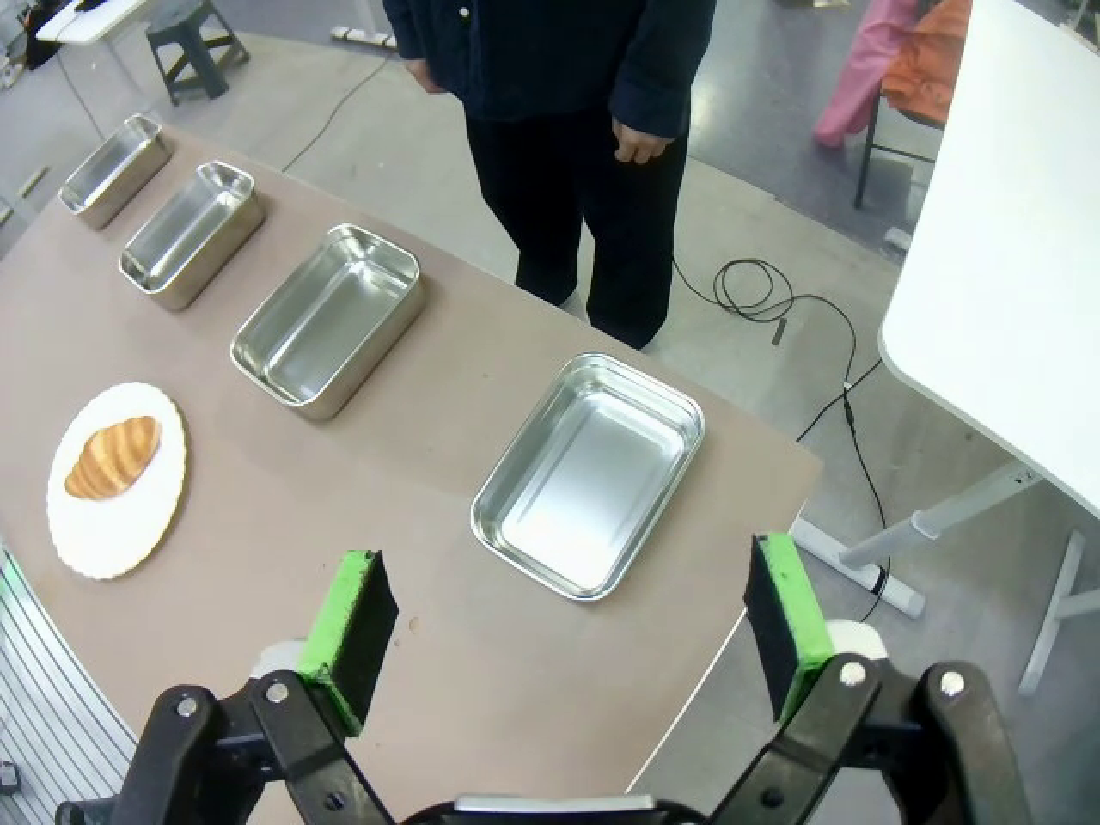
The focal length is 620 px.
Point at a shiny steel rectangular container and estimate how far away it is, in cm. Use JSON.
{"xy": [574, 497], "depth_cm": 52.2}
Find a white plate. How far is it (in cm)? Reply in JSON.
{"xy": [105, 537], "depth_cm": 52.8}
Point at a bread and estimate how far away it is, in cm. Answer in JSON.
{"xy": [116, 454], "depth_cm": 52.9}
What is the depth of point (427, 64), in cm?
77.6
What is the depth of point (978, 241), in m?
0.612
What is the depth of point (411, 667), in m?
0.477
